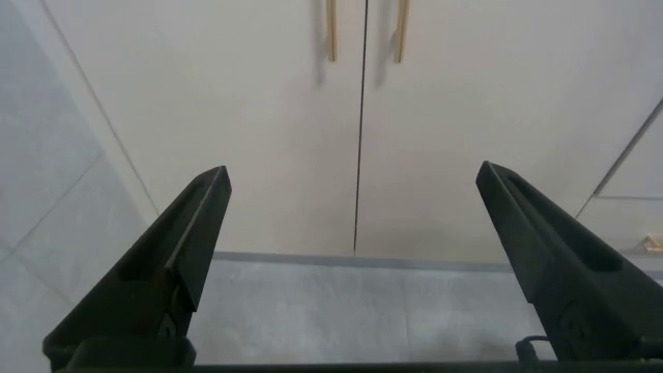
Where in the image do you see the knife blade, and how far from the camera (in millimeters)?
Not found.
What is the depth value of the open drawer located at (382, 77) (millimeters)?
No open drawer in view.
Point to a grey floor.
(362, 311)
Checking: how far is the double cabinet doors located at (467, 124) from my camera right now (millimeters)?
Around 480 millimetres.
